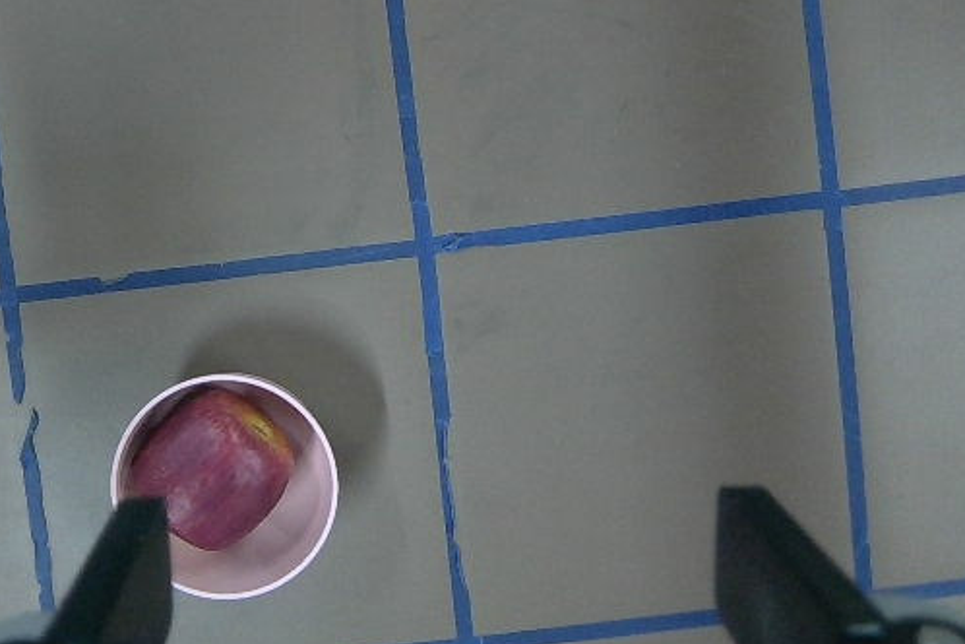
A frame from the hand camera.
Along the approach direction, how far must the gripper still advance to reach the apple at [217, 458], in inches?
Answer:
12.0 in
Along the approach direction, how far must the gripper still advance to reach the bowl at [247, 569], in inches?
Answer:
12.7 in
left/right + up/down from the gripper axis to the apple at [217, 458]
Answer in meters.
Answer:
0.095 m left, 0.118 m down
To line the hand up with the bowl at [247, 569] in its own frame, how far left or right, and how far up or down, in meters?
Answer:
0.084 m left, 0.189 m down
